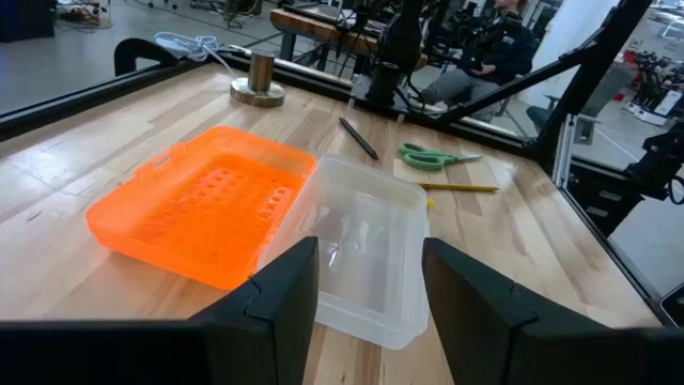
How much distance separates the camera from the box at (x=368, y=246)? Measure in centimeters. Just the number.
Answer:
36
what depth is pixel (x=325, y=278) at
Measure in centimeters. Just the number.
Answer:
31
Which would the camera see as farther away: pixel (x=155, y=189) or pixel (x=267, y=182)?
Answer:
pixel (x=267, y=182)
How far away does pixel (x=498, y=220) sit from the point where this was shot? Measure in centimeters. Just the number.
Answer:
48
